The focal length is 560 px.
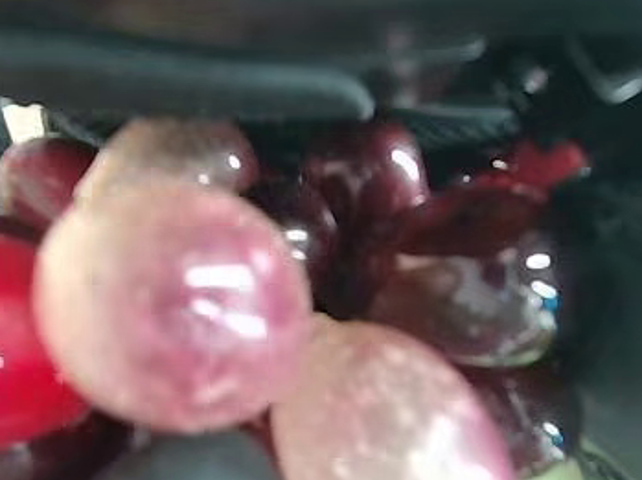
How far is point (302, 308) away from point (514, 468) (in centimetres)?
3.8

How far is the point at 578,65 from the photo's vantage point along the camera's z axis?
65 millimetres

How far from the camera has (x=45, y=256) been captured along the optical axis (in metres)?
0.06

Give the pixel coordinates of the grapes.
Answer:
(166, 306)

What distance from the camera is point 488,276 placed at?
7.1cm

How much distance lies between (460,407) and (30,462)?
52 millimetres

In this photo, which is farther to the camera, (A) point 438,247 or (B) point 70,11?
(A) point 438,247

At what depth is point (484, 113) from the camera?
75 mm

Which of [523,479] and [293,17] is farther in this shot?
[523,479]

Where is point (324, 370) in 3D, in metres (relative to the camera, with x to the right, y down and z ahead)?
(0.000, 0.015, 0.064)

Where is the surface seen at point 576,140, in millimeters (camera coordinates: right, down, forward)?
(30, -11, 70)

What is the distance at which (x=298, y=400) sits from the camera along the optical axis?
6.2cm

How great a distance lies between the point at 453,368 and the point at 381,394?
0.01 metres

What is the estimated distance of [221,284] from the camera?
55mm

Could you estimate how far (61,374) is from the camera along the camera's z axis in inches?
2.33

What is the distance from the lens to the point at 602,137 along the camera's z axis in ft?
0.22
